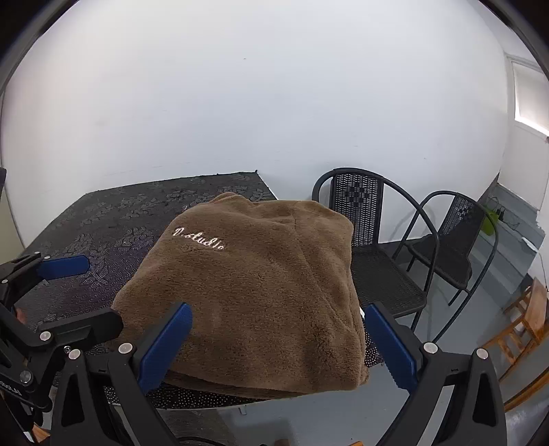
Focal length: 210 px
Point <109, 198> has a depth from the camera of 47.9 cm.
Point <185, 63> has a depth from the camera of 45.0 cm.
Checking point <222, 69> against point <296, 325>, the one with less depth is point <296, 325>.
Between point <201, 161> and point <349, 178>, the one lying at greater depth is point <349, 178>.
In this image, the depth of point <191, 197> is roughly 51.6 cm.
